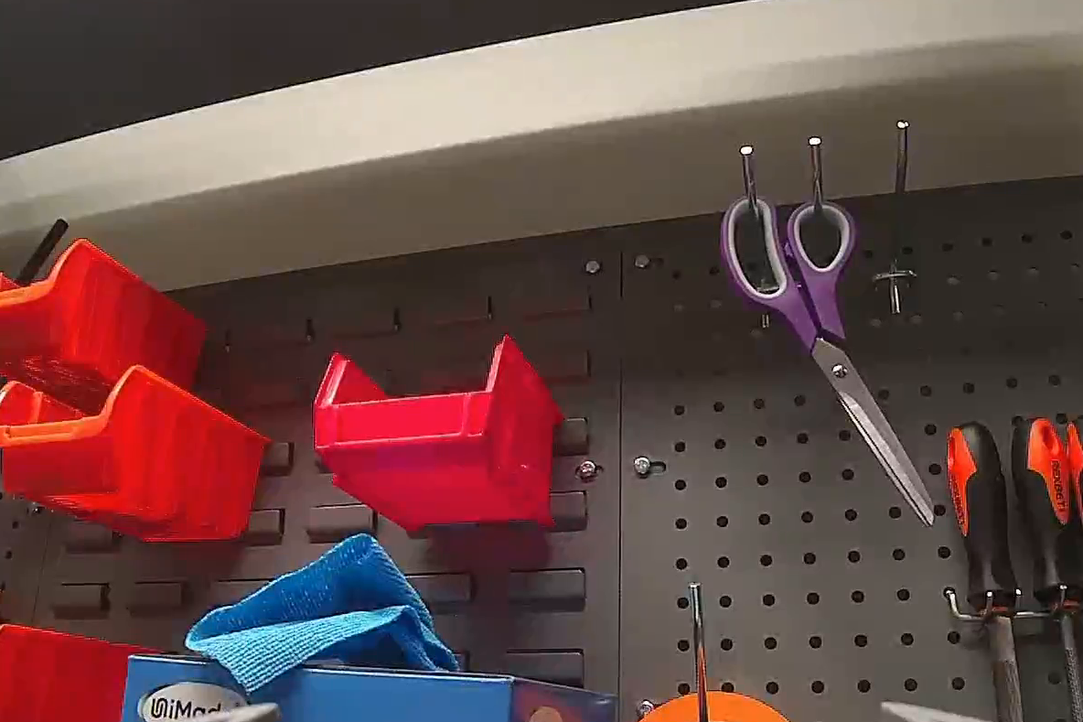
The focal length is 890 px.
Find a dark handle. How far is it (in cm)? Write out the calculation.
Location: (974, 470)
Edges: (966, 423), (997, 605)
Span in the image = sqrt((997 - 966)^2 + (605 - 423)^2) = 185 px
Physical span ≈ 10.4 cm
Depth = focal length * physical span / span in the image = 890 * 10.4 / 185 = 50.0 cm
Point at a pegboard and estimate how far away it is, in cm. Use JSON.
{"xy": [763, 502], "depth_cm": 53.8}
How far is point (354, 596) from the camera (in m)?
0.416
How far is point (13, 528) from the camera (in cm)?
68.1
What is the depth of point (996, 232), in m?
0.558
